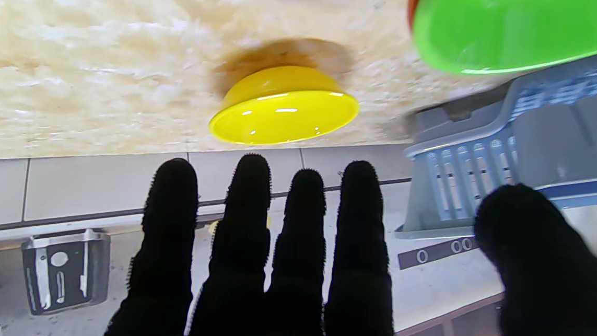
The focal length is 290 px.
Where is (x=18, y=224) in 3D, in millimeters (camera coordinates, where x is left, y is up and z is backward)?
(388, -79, -376)

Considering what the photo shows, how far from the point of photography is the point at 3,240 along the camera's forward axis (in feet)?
1.198

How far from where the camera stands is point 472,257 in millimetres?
786

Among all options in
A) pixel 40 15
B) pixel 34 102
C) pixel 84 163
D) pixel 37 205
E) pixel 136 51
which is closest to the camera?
pixel 40 15

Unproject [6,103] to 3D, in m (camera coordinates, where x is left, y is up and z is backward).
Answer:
(0.273, 0.060, -0.250)

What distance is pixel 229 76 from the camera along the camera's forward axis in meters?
0.270

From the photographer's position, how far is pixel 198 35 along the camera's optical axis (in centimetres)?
20.5

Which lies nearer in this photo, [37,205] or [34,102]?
[34,102]

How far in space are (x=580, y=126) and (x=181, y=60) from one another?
0.410 metres

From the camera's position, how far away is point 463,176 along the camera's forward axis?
41.8 cm

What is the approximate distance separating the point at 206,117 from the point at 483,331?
0.855 meters

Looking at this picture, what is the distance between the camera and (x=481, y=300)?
76.8cm

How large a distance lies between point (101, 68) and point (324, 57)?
191 millimetres

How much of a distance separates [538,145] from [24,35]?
1.574ft

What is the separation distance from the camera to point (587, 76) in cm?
34.4

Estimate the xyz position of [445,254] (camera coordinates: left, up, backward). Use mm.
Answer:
(-375, -220, -747)

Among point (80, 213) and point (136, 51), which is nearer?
point (136, 51)

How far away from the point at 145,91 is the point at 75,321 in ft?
1.157

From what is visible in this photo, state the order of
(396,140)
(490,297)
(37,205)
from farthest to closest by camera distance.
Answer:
1. (490,297)
2. (396,140)
3. (37,205)

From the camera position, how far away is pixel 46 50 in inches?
7.59

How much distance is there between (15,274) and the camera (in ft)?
1.193

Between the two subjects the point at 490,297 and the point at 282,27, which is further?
the point at 490,297

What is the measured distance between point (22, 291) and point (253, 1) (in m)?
0.474
